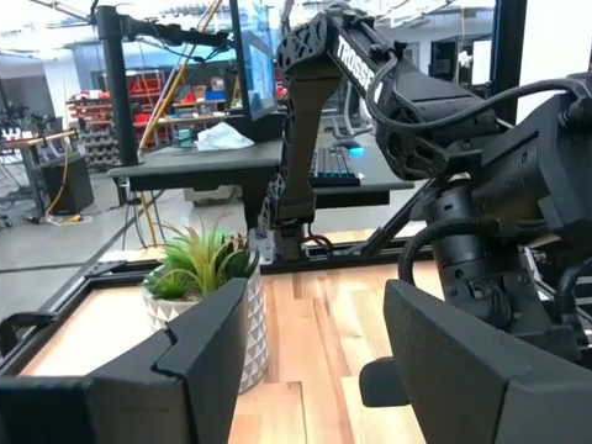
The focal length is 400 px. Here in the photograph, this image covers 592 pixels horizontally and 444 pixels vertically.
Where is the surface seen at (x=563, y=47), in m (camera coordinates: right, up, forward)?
(2.014, 1.319, 3.078)

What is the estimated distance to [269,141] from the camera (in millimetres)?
1207

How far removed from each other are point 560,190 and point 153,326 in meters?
0.376

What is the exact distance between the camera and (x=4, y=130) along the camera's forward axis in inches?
152.31

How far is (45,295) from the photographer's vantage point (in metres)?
2.519

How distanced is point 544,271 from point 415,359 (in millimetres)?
729

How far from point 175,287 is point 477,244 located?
0.295m

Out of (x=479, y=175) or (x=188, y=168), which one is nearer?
(x=479, y=175)

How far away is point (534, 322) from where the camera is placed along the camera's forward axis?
0.221 meters

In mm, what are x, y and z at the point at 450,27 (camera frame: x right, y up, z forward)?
(1714, 2158, 4493)

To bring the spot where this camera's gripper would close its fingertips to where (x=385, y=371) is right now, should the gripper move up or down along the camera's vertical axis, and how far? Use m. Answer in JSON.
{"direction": "down", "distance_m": 0.081}

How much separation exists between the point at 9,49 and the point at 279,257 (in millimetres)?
4971

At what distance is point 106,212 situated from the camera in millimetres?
4083

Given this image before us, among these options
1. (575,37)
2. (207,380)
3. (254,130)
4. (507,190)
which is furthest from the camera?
(575,37)

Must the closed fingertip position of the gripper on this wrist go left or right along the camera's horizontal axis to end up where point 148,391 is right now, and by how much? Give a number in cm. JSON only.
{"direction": "left", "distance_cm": 2.3}

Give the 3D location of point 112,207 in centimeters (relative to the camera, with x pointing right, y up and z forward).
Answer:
(-194.5, 15.1, 415.5)

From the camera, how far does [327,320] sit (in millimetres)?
562

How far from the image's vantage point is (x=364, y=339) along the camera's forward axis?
513 millimetres

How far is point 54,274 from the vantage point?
2.811 metres

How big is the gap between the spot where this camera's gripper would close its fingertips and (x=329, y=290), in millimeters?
542

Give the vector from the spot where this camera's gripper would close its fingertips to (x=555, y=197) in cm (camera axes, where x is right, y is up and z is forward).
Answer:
(12.1, 3.2, 8.9)

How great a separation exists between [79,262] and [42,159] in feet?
5.182

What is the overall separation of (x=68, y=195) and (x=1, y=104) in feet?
4.673

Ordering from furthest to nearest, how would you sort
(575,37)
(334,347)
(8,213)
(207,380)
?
(8,213) > (575,37) > (334,347) > (207,380)

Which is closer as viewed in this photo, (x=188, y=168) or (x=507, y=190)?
(x=507, y=190)

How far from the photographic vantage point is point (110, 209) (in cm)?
411.9
